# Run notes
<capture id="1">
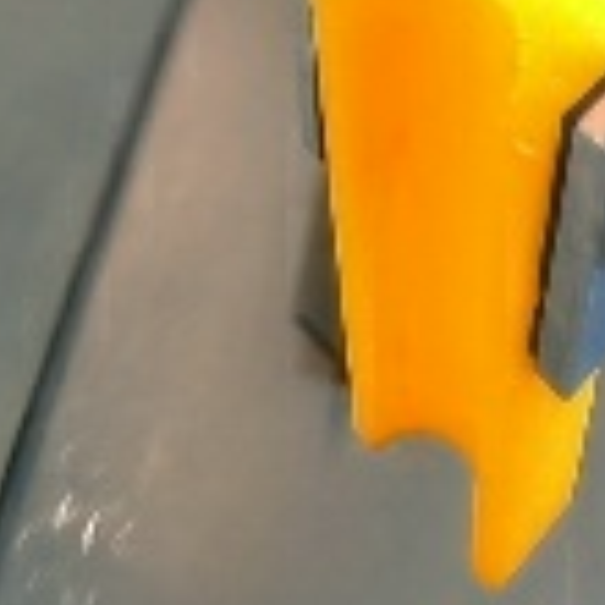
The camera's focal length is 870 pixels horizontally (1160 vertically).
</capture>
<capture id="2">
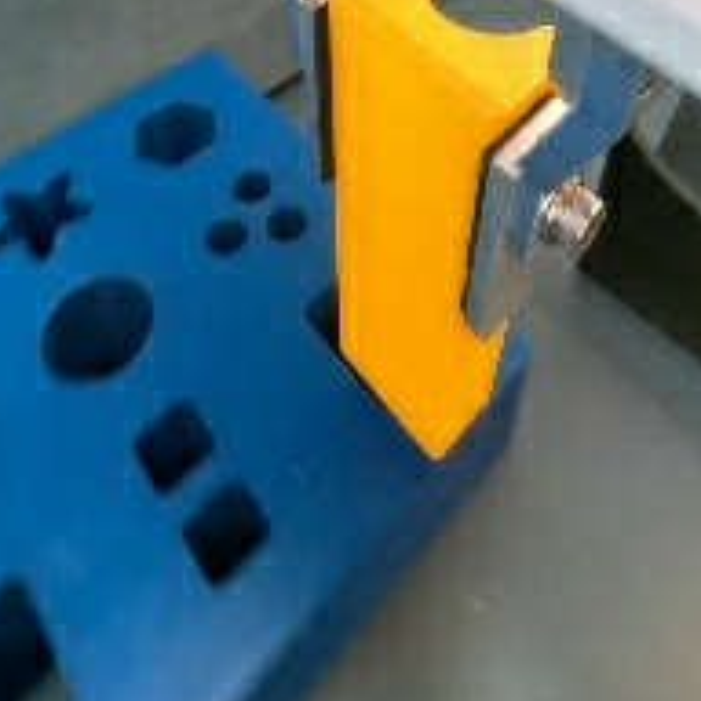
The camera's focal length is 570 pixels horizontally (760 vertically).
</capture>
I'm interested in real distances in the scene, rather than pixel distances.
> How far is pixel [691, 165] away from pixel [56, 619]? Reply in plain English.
Looks like 34.7 cm.
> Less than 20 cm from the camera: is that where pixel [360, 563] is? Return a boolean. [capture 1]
false
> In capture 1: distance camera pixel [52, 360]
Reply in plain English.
It's 43.1 cm away.
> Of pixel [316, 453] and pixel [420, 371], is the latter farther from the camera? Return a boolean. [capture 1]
false
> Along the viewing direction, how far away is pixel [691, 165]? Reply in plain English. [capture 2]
Somewhere near 31.7 cm.
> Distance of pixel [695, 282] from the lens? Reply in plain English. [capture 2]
Roughly 25.5 cm from the viewpoint.
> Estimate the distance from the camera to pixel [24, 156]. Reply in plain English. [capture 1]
About 44.2 cm.
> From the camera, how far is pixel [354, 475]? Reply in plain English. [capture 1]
Maybe 38.4 cm.
